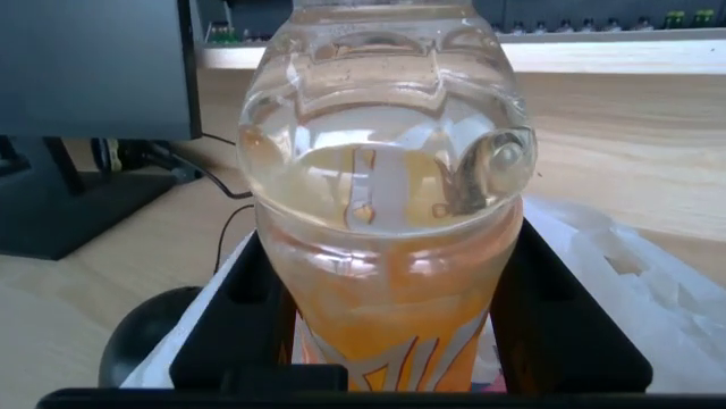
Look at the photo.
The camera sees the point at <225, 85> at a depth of 494 millimeters.
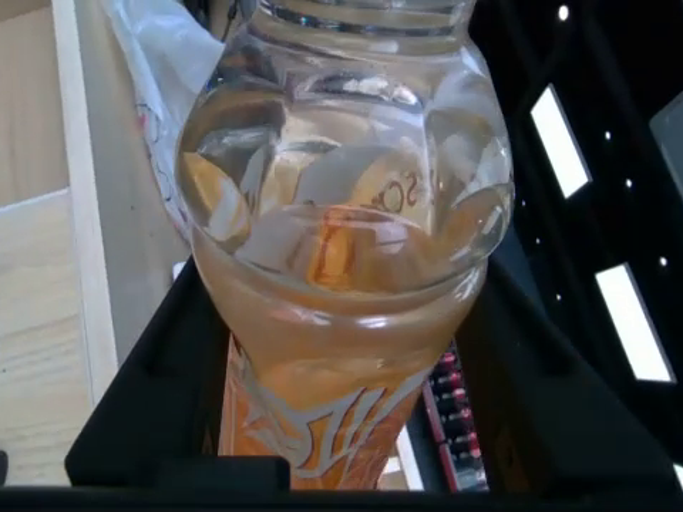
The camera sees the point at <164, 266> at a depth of 379 millimeters.
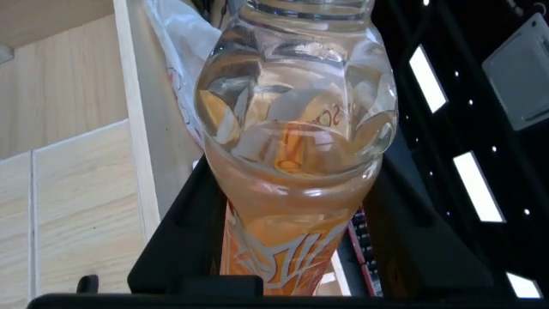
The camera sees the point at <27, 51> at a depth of 1120 millimeters.
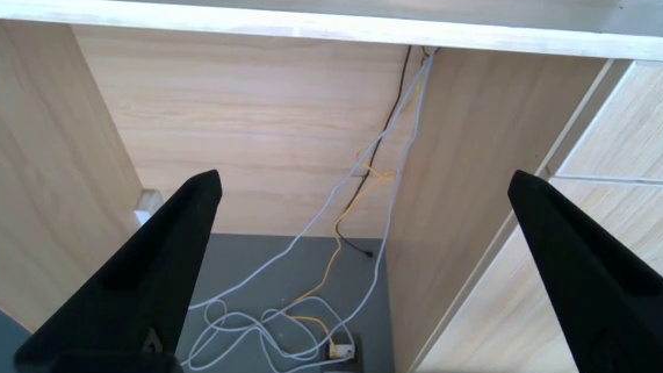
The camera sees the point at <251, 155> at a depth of 1106 millimeters.
